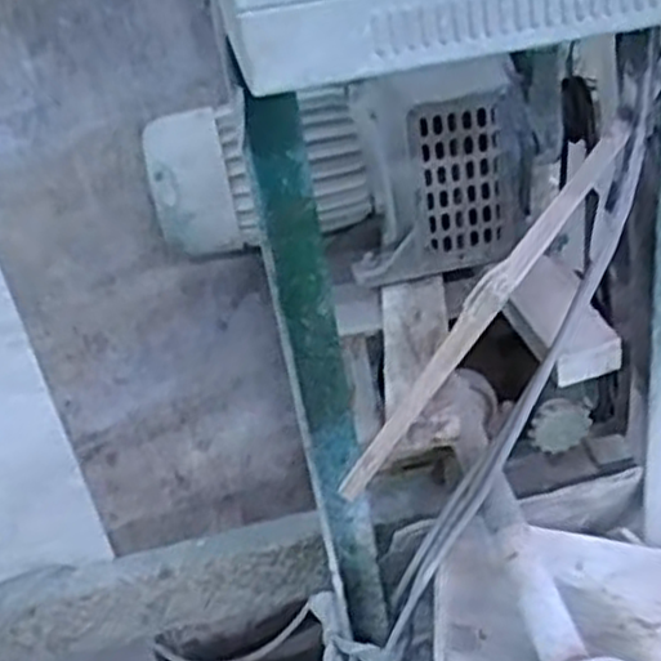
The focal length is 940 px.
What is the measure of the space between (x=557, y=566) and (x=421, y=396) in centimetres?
41.0

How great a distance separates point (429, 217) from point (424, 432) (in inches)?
9.99

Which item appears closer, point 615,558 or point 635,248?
point 615,558

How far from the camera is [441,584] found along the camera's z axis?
0.941 metres

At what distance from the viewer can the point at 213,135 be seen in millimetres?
1007

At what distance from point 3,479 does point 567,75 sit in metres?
1.733

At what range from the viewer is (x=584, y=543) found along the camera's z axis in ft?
3.314

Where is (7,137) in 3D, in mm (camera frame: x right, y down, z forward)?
(-346, -208, 1059)

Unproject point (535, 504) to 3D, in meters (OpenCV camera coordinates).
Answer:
(0.229, 0.195, 1.037)

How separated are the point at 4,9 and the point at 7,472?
1.528 meters

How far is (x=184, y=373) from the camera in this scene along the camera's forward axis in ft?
4.257

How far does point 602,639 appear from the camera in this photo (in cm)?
94.5

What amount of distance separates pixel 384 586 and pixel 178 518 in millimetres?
478

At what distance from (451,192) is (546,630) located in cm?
45.8

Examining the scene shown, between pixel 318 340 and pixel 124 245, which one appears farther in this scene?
pixel 124 245

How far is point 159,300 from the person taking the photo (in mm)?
1233

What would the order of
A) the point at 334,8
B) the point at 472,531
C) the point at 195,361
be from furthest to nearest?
1. the point at 195,361
2. the point at 472,531
3. the point at 334,8

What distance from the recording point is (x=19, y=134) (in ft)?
3.485

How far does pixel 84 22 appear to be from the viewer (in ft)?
3.369

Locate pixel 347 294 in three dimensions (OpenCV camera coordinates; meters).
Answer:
(0.020, -0.041, 1.078)

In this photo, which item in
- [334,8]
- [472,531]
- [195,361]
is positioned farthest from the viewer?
[195,361]

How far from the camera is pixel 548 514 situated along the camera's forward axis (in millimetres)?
1051

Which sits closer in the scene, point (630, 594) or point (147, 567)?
point (630, 594)
